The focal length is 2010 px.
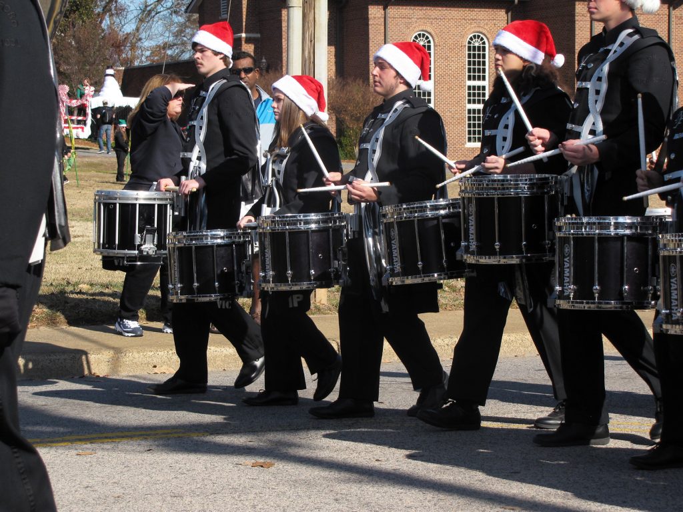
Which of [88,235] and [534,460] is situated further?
[88,235]

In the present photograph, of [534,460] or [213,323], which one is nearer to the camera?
[534,460]

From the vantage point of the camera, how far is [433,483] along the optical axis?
30.2 feet

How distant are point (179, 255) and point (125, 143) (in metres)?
37.0

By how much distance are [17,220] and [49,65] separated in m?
0.54

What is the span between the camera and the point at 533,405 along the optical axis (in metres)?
12.9

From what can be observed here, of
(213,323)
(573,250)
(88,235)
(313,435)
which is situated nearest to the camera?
(573,250)

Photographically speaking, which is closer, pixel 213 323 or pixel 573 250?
pixel 573 250

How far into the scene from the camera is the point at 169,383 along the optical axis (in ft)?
44.4

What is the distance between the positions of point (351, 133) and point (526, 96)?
6462 centimetres

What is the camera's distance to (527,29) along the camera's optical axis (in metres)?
11.1

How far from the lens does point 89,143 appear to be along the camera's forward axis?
253ft

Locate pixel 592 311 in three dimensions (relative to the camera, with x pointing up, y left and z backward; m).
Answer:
(-0.27, -1.25, -10.00)

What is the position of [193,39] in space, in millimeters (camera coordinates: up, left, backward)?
(1461, 997, -13583)

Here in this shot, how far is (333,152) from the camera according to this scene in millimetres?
12554

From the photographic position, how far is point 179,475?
9.57 meters

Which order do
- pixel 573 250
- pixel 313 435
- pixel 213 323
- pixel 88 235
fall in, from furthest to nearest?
pixel 88 235 → pixel 213 323 → pixel 313 435 → pixel 573 250

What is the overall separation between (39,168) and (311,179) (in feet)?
23.3

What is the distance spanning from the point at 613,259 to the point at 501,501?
51.1 inches

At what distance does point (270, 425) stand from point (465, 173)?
203 cm

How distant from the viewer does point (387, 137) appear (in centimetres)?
1156

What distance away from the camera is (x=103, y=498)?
886 cm

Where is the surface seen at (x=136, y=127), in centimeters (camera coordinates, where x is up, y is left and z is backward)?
(109, 174, -1705)
